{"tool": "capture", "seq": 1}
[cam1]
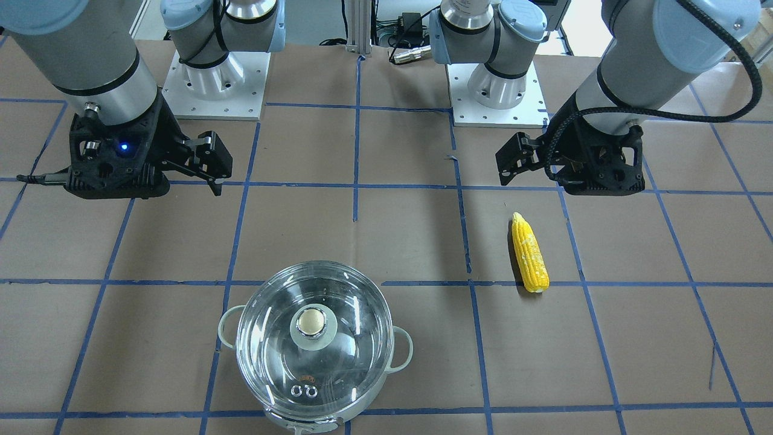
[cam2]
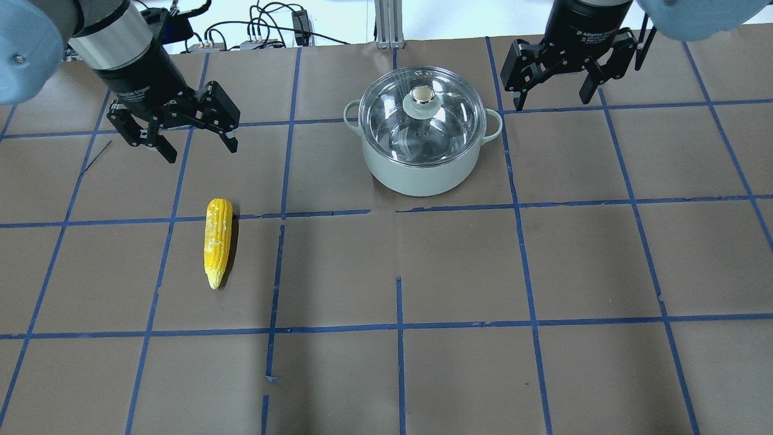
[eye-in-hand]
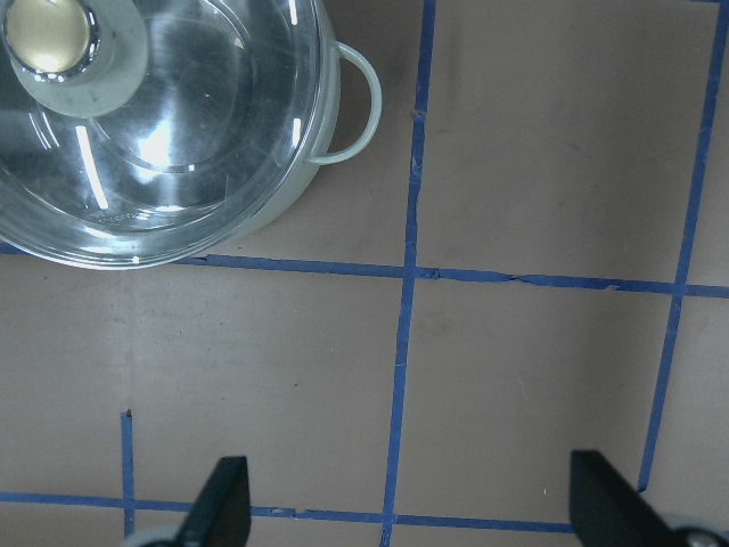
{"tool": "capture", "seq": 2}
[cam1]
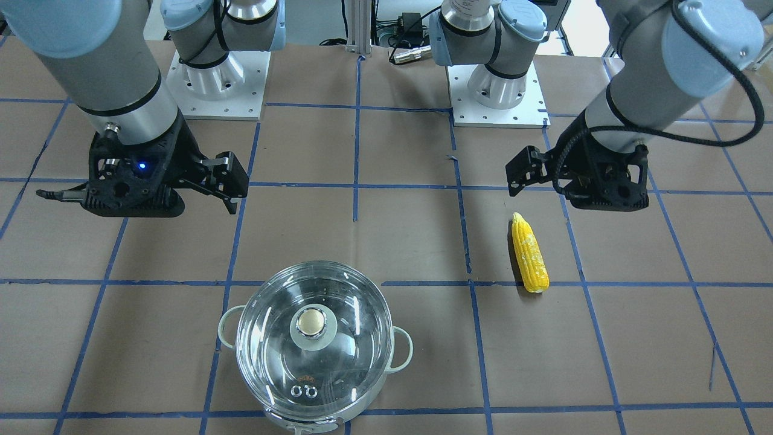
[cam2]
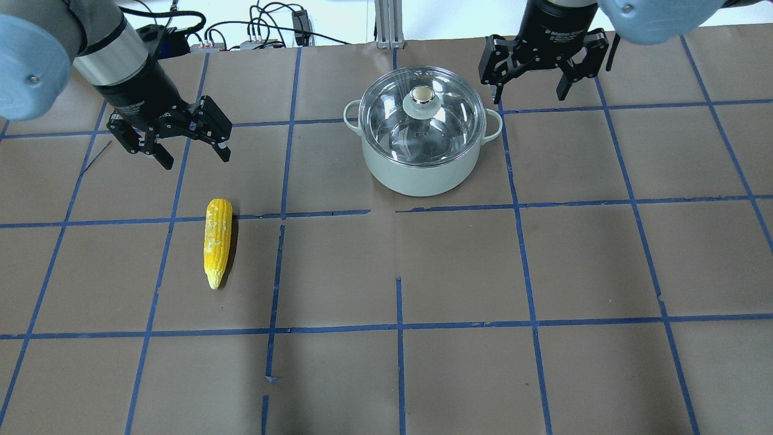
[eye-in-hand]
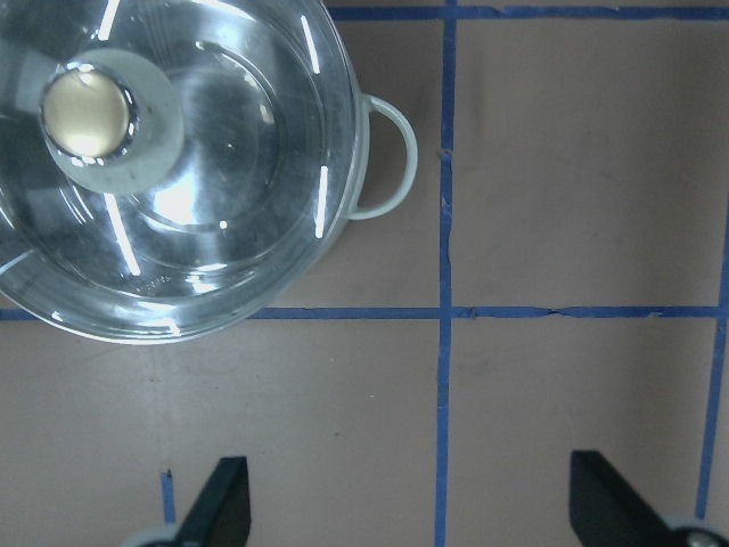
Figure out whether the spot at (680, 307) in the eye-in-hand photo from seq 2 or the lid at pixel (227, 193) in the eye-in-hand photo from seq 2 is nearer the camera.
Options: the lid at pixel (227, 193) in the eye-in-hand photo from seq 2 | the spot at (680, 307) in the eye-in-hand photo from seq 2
the lid at pixel (227, 193) in the eye-in-hand photo from seq 2
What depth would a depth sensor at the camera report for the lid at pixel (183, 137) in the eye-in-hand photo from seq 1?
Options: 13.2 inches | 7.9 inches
13.2 inches
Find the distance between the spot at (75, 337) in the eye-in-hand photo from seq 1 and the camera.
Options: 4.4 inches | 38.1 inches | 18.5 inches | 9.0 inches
18.5 inches
